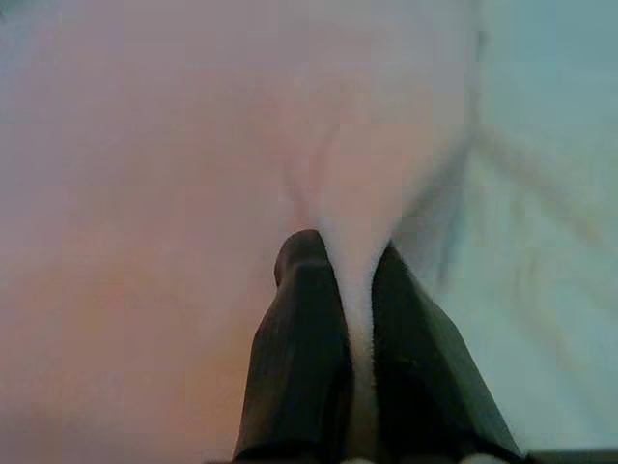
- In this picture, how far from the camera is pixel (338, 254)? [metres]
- 0.073m.
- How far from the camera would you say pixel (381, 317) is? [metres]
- 0.062m.
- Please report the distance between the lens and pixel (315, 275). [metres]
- 0.069m.
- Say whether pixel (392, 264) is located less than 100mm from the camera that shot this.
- Yes.
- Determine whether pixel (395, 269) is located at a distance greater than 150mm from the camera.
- No.
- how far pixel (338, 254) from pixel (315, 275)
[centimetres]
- 0.7cm.
